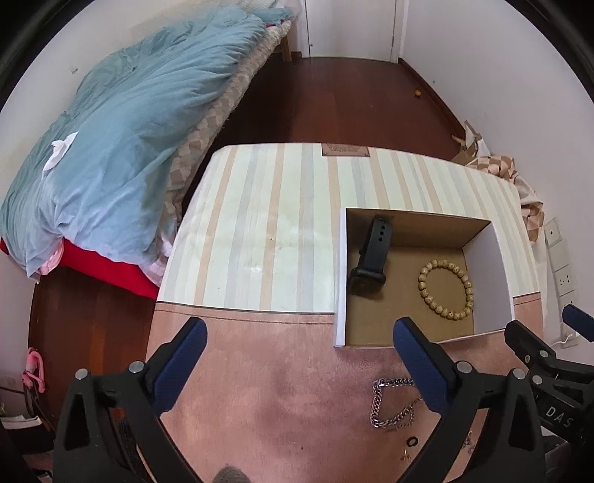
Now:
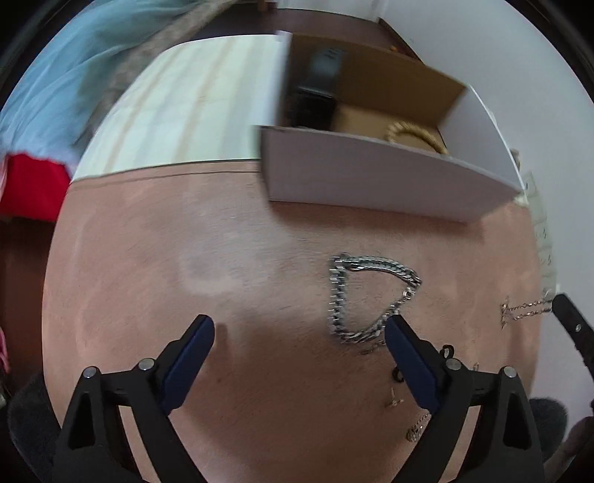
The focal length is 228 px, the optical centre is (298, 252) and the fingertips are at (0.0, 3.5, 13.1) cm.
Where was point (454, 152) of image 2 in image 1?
[472, 277]
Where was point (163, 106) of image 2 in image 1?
[236, 244]
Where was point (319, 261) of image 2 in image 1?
[366, 383]
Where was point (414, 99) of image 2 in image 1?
[444, 238]
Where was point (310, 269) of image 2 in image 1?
[360, 388]
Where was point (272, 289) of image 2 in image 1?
[336, 402]
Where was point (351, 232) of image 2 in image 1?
[387, 363]
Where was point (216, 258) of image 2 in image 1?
[299, 384]
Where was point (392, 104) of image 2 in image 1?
[426, 241]
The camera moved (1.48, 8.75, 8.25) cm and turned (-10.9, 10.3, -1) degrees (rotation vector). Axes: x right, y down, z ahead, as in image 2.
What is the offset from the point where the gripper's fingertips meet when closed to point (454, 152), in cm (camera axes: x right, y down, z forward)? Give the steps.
Match in image 1: (472, 277)
Lens distortion: too large to triangulate
Depth ≈ 17.3 cm
Right of the camera ≈ 15.6 cm
Down from the camera ≈ -10.0 cm
From the fingertips = (right, down, depth) − fingertips = (15.6, -10.0, 17.3) − (0.0, 3.5, 13.1) = (15.6, -13.5, 4.2) cm
If I closed now, would that point be between the fingertips? no
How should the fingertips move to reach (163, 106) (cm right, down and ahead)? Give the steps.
Match in image 1: (236, 244)
Lens distortion: too large to triangulate
Depth ≈ 16.8 cm
Right of the camera ≈ -13.9 cm
Down from the camera ≈ -14.9 cm
From the fingertips = (right, down, depth) − fingertips = (-13.9, -14.9, 16.8) − (0.0, 3.5, 13.1) = (-13.9, -18.4, 3.7) cm
If I closed now, would that point be between the fingertips? no
